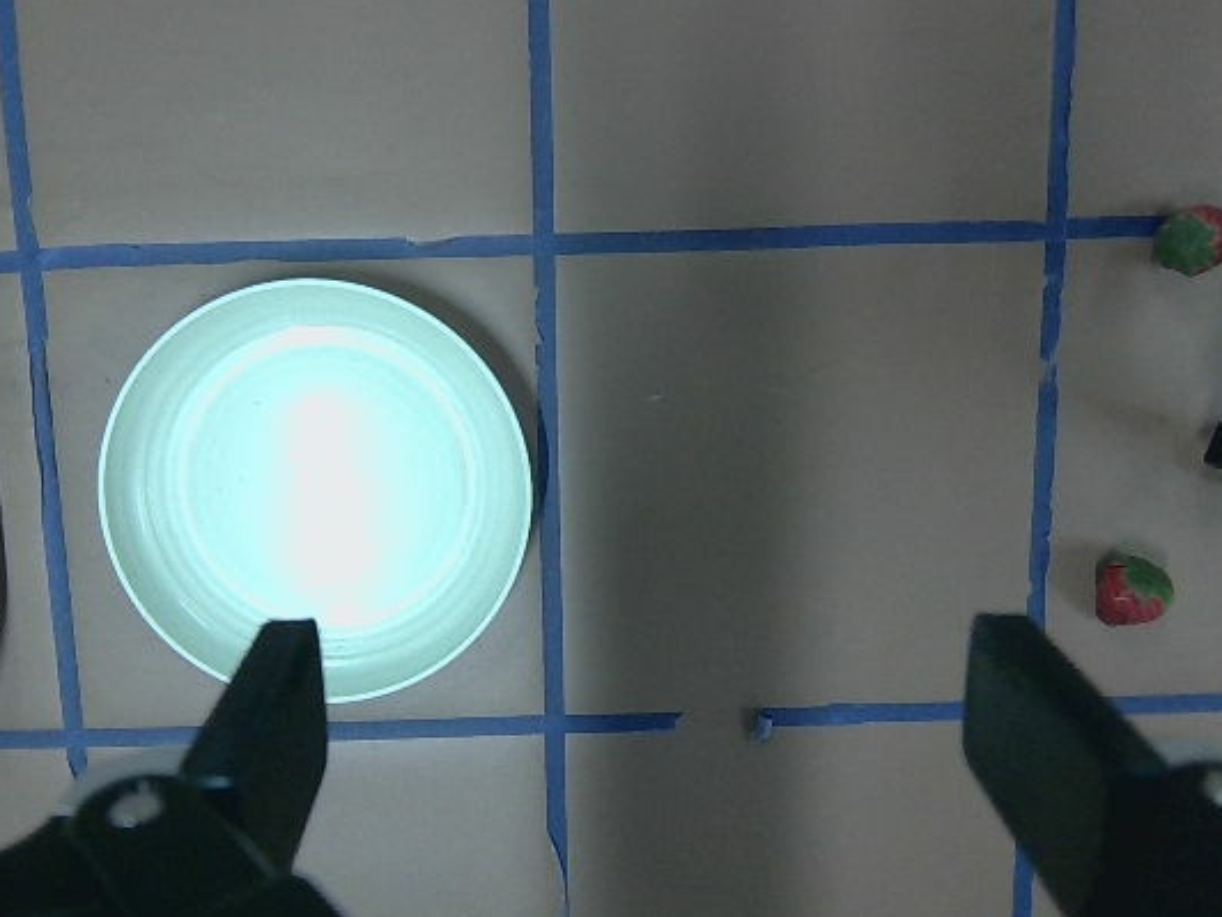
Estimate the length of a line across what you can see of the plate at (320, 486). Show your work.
True size ≈ 20.0 cm
Opposite edges: (101, 437), (528, 538)
Size in the image = √((528 - 101)² + (538 - 437)²) = 439 px
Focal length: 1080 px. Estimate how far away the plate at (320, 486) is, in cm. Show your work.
Depth = focal length × true size / size in the image = 1080 × 20.0 / 439 = 49.2 cm
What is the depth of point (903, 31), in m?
0.483
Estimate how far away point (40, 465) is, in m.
0.507
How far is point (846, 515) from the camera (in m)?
0.517
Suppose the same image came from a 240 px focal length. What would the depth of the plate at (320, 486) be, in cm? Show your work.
Depth = focal length × true size / size in the image = 240 × 20.0 / 439 = 10.9 cm
